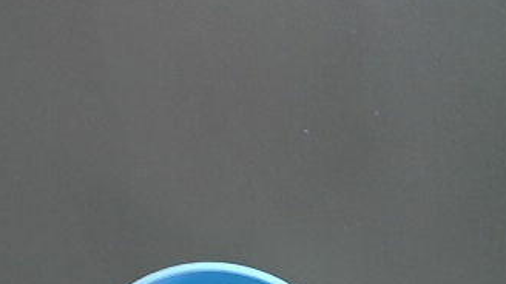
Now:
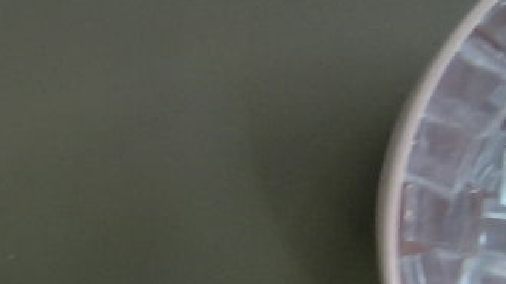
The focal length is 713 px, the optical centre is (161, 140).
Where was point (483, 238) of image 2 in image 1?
out of view
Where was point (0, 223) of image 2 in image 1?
out of view
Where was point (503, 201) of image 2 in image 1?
out of view
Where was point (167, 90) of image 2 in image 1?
out of view
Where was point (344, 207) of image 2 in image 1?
out of view
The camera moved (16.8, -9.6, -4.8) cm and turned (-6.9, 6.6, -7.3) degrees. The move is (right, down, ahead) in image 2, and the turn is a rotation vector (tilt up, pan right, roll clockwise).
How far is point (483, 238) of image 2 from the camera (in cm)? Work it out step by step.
In image 1: out of view, so can't triangulate
Depth by eye ~ 23.4 cm
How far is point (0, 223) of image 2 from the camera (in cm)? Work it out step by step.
In image 1: out of view, so can't triangulate
Depth by eye ~ 30.1 cm
